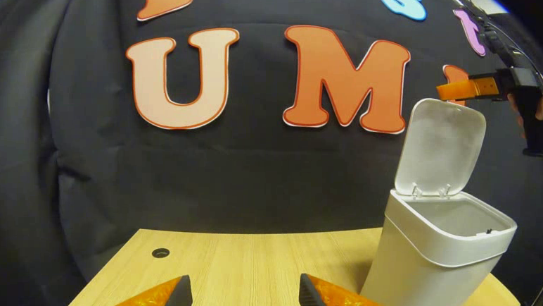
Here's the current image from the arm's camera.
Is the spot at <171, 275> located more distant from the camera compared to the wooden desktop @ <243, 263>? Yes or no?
No
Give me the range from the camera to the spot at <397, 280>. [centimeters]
It's roughly 27.5 cm from the lens.
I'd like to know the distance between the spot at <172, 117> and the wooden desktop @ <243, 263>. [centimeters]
Just about 47.7 cm.
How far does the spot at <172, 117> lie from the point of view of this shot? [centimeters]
Estimated at 53.6 cm.
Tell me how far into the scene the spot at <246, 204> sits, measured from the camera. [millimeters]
About 638 mm.
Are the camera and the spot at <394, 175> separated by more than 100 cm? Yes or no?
No
